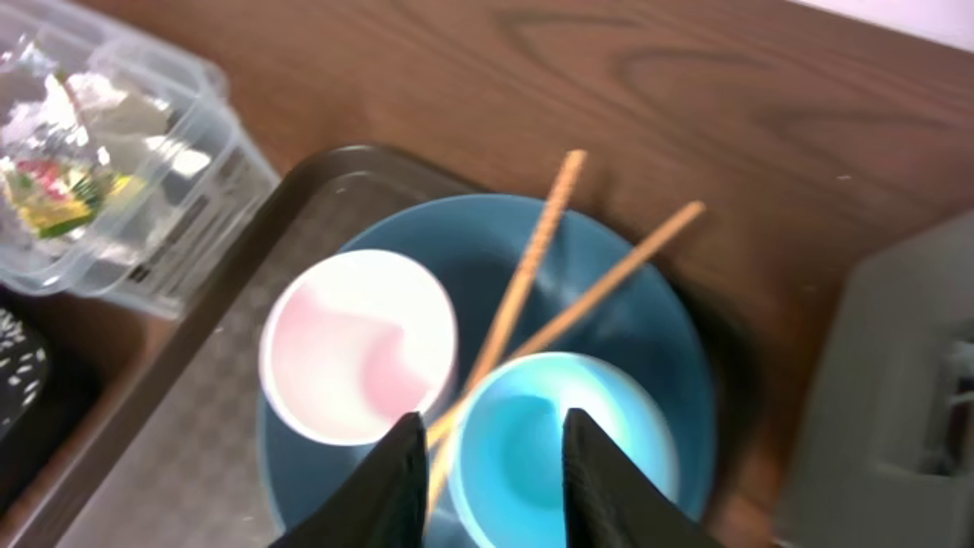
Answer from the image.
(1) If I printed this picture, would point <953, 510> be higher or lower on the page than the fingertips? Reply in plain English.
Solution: In the picture, point <953, 510> appears lower than the fingertips.
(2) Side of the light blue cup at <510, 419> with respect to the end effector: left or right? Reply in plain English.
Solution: Compared with the jaws, the light blue cup at <510, 419> is off to the right.
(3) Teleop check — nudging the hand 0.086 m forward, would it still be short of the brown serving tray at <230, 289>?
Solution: Yes
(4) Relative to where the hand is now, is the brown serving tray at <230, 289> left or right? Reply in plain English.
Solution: Compared with the jaws, the brown serving tray at <230, 289> is off to the left.
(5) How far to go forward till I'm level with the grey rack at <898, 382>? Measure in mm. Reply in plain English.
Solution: The grey rack at <898, 382> lies ahead of the gripper tips, along the gripper axis, by 93 mm.
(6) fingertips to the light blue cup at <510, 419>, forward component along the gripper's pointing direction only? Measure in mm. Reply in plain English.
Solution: Looking down the gripper's axis, the fingertips are behind the light blue cup at <510, 419> by 121 mm.
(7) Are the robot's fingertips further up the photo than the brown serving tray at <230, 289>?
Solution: No.
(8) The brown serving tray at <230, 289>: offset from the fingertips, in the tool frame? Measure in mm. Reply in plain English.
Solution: The fingertips will meet the brown serving tray at <230, 289> after a gripper-frame move of 154 mm to the left, 63 mm down and 195 mm forward.
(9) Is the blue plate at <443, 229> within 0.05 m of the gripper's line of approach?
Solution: Yes
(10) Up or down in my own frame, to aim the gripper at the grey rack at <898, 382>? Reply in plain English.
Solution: In the gripper's frame, pointing straight at the grey rack at <898, 382> requires the gripper to move down.
